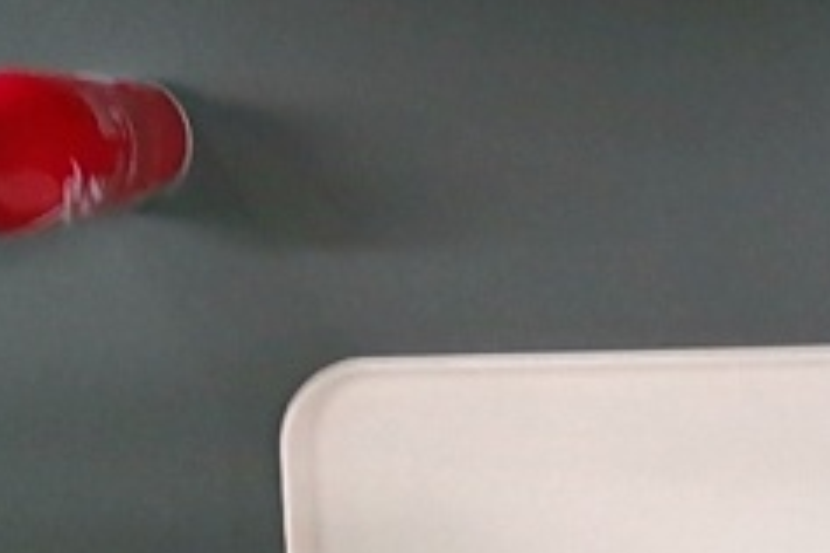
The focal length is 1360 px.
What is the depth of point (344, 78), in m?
0.51
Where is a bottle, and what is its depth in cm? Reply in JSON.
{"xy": [15, 148], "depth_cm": 39.1}
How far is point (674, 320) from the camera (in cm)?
51.8
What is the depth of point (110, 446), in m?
0.53
